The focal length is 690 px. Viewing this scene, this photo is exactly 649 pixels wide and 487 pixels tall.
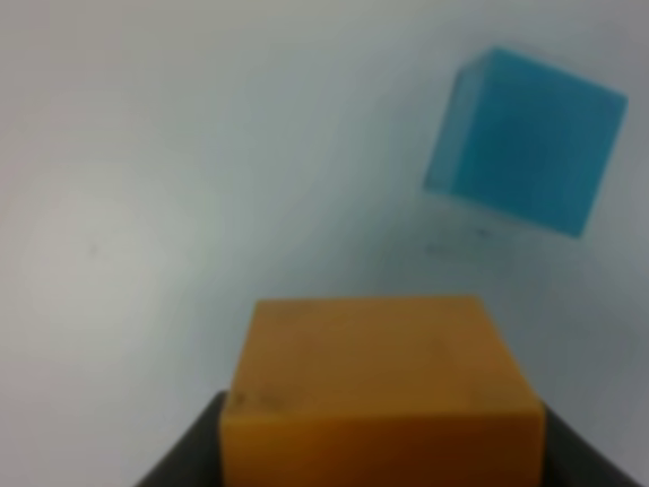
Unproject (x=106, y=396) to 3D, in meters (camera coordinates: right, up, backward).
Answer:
(-0.072, -0.050, -0.231)

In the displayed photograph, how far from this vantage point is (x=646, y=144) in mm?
235

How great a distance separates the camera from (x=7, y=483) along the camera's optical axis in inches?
9.07

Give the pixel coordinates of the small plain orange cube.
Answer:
(383, 402)

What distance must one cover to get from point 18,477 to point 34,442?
0.041 ft

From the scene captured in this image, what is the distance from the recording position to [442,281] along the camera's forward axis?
9.28 inches

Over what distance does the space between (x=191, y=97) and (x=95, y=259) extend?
0.061 metres

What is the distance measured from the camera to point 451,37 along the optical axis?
0.227 metres

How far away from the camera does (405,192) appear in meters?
0.231

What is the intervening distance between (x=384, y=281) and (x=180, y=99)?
0.295 feet

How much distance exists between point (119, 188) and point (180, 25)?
5.5 centimetres

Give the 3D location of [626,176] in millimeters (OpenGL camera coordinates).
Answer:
(104, 23, -236)

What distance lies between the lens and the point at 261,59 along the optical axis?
22.3 cm

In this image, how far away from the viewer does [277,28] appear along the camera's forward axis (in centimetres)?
22.3

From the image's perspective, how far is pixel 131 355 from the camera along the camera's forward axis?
9.06 inches
